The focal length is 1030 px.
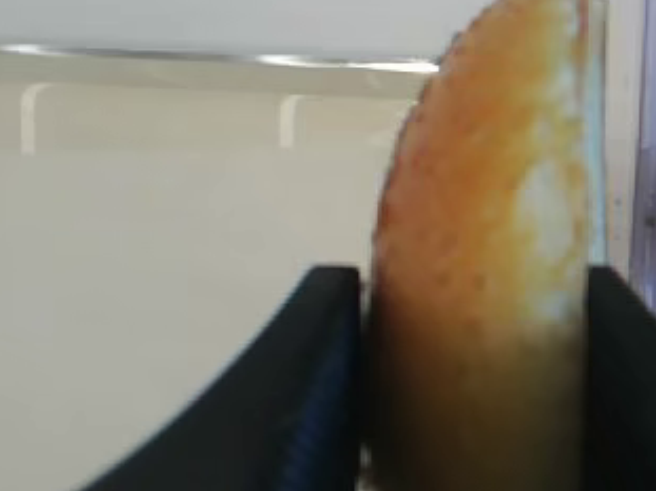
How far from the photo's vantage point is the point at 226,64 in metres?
0.32

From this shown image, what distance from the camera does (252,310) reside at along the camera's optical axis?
329 mm

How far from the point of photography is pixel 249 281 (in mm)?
328

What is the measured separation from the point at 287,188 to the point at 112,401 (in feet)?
0.30

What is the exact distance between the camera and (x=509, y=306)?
0.10 m

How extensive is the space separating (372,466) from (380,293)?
20mm

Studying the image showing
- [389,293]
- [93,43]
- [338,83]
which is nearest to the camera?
[389,293]

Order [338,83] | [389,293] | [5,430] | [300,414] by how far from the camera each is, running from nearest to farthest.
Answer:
[300,414], [389,293], [338,83], [5,430]

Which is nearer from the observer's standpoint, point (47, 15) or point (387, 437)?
point (387, 437)

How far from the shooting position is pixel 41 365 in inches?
14.01

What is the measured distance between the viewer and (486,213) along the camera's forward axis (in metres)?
0.10

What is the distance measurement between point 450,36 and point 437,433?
209 millimetres

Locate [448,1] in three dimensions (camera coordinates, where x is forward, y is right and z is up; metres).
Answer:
(0.299, 0.035, 0.072)

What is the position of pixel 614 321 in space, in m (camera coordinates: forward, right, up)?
(0.100, 0.028, -0.008)

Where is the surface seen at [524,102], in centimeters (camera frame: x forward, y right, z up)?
(11.0, 2.1, 1.5)

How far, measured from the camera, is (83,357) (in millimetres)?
351

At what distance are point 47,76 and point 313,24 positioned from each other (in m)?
0.09

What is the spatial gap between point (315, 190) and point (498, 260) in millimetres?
216

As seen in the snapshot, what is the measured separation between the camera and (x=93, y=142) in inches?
13.46

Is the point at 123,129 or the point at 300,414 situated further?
the point at 123,129

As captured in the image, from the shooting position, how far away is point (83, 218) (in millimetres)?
346

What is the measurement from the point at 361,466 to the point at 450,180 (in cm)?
3.4

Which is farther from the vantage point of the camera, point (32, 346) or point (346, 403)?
point (32, 346)
